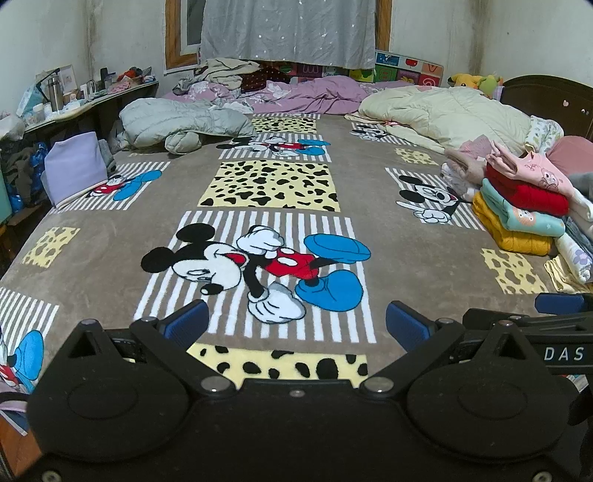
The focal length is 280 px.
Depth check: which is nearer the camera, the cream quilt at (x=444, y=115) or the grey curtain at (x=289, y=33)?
That's the cream quilt.
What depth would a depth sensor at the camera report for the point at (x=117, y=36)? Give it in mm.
Approximately 1257 mm.
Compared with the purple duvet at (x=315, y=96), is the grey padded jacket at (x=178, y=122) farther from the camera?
No
